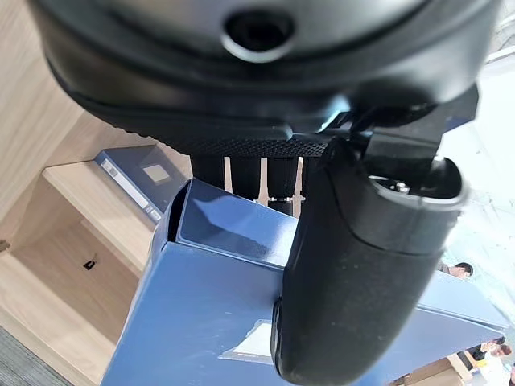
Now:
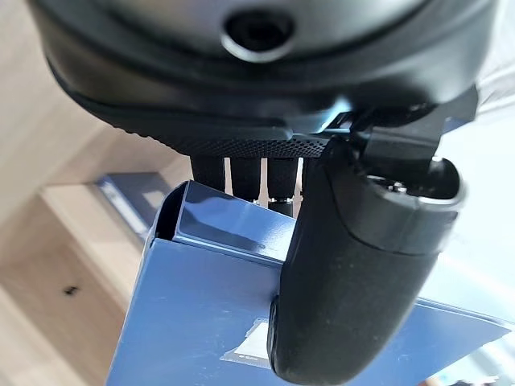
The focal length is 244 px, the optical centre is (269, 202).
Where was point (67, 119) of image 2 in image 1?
[56, 97]
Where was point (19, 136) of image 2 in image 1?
[12, 119]
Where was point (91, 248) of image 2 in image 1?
[100, 224]
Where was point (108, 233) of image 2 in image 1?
[114, 209]
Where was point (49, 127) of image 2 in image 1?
[39, 108]
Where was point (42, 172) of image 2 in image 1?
[41, 154]
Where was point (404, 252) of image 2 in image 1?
on the gripper
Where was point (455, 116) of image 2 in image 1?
on the gripper
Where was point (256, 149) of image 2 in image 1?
on the gripper
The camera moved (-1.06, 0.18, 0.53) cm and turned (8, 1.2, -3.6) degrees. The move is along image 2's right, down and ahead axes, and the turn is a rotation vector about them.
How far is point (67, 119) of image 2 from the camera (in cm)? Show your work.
Same point in image 1: (56, 97)
Lens distortion: small
Corrected for the turn = (56, 97) rotated by (-8, -1.2, 3.6) degrees = (64, 121)
Parallax in x = 64 - 67 = -3 px, too small to triangulate
Depth ~ 34.0 cm
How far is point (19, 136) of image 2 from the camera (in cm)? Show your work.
Same point in image 1: (12, 119)
Lens distortion: small
Corrected for the turn = (12, 119) rotated by (-8, -1.2, 3.6) degrees = (17, 139)
Parallax in y = 139 - 136 = 3 px, too small to triangulate
Depth ~ 31.8 cm
